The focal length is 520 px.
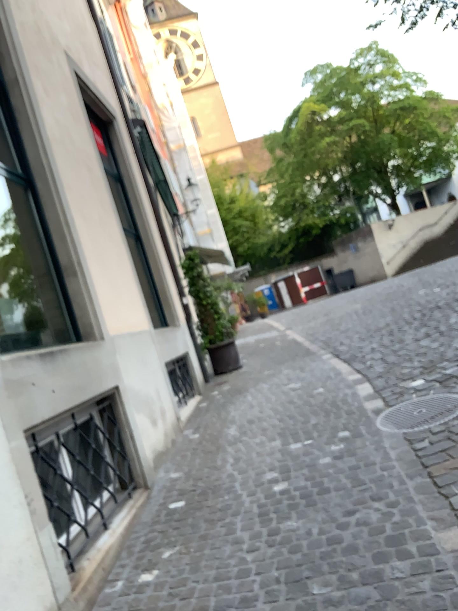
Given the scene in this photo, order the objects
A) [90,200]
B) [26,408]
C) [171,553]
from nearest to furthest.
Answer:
[26,408], [171,553], [90,200]

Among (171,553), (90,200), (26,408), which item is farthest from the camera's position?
(90,200)

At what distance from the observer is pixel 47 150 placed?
4.19 meters

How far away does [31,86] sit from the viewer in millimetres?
4309

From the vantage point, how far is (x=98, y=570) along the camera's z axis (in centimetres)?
294

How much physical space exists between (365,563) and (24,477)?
162cm

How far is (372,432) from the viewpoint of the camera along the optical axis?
12.8 feet

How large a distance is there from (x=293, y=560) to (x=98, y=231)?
11.1 feet

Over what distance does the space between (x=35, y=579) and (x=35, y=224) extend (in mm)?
2793

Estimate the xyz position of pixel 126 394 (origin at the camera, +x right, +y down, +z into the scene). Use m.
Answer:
(-0.85, 0.74, 4.26)

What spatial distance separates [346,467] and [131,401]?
1.93m

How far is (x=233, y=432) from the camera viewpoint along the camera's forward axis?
190 inches

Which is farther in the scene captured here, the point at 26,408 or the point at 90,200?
the point at 90,200

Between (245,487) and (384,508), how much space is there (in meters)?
1.10

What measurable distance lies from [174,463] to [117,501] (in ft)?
3.04

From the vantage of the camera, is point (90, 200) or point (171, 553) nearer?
point (171, 553)

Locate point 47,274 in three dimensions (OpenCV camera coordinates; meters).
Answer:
(-1.51, -0.24, 4.29)

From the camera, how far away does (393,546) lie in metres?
2.39

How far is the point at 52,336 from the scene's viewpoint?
13.9 ft

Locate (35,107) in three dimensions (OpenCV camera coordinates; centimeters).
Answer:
(-160, -162, 426)

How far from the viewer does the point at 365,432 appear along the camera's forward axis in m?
3.95

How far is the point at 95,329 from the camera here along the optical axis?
162 inches
